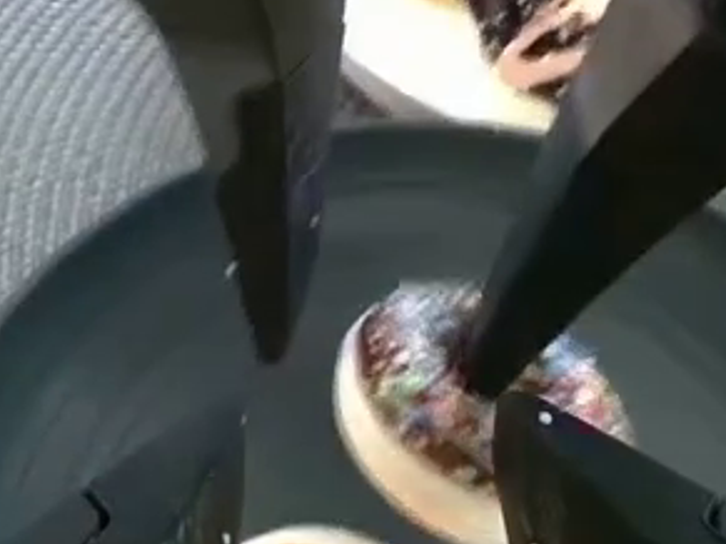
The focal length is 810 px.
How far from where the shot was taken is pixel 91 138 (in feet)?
0.673

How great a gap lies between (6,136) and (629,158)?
0.165m

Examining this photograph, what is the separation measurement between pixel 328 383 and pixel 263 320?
4.5 cm

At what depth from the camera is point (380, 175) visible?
0.183 meters

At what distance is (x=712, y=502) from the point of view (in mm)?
73

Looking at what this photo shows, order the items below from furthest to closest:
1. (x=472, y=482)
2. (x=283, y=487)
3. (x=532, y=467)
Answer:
(x=283, y=487) > (x=472, y=482) > (x=532, y=467)

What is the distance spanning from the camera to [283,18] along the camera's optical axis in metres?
0.099

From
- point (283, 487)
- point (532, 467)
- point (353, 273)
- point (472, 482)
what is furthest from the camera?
point (353, 273)

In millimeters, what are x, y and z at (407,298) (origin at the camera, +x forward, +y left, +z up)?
(137, -7, -4)

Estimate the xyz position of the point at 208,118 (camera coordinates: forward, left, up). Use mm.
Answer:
(107, 21, 21)

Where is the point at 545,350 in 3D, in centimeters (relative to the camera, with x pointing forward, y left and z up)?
(12.8, -2.8, -1.2)

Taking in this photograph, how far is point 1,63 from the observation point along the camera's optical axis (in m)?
0.215

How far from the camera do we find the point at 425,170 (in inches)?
7.25

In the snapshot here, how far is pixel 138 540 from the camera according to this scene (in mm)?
61

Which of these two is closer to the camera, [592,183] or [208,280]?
[592,183]

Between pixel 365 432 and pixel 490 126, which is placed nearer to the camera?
pixel 365 432

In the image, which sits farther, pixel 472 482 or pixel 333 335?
pixel 333 335

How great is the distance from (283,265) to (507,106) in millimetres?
99

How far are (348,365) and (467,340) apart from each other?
0.062ft

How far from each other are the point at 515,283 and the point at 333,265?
74 mm

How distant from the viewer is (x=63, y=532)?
6.2cm

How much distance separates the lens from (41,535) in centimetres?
6.2

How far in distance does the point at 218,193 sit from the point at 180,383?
0.061 meters
